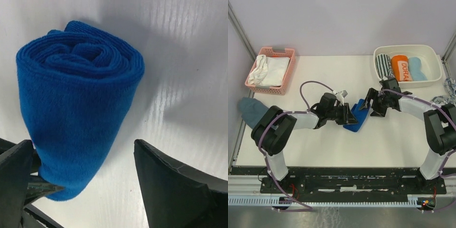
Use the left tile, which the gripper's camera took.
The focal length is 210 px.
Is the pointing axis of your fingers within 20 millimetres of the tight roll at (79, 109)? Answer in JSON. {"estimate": false}
